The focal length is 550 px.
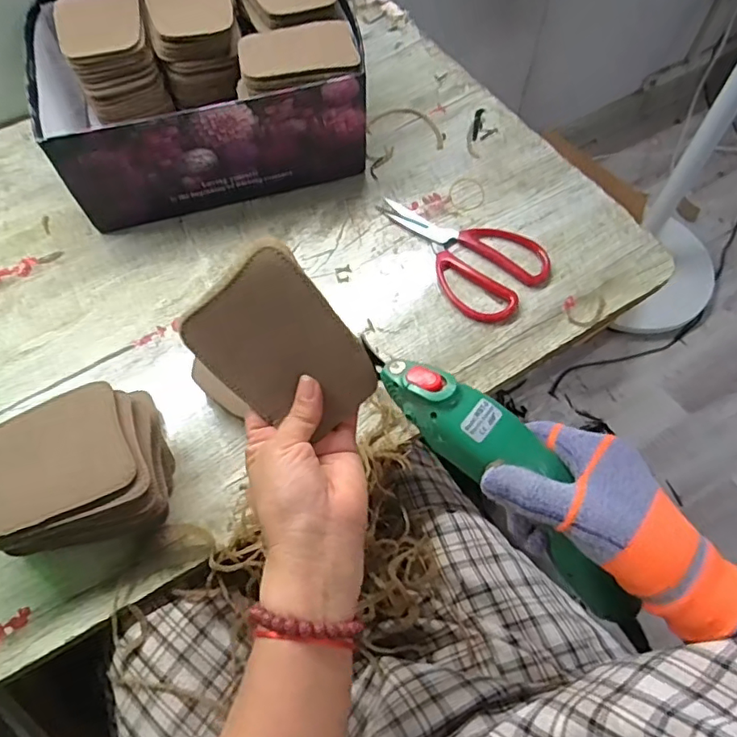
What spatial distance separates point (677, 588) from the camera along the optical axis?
287 millimetres

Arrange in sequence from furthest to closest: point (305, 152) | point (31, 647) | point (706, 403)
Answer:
1. point (706, 403)
2. point (305, 152)
3. point (31, 647)

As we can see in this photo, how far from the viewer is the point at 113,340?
533mm

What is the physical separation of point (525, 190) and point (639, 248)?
0.454 ft

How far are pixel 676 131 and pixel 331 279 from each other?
1350mm

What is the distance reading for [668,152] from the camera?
1.469m

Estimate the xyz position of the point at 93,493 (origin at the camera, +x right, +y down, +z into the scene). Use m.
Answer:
(-0.196, 0.089, 0.393)

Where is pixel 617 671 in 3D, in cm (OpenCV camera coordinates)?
(12.7, 15.4, 28.1)

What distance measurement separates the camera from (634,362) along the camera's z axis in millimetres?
1130

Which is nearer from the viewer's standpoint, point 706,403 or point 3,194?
point 3,194

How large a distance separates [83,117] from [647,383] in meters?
1.066

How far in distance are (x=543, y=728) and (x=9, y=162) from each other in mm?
776

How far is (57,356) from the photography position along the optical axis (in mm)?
527

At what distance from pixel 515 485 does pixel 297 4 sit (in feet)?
1.822

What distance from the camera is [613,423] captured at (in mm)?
1056

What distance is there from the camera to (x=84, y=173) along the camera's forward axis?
53.2 cm

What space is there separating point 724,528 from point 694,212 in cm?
75.9

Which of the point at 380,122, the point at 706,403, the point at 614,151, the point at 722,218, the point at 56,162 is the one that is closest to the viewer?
the point at 56,162

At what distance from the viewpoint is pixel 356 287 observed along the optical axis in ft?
1.837

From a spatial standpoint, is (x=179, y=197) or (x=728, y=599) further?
(x=179, y=197)

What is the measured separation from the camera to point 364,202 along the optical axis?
619 mm

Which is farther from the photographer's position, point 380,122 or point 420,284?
point 380,122

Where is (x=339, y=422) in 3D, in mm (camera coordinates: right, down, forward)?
(-20, 37, 381)
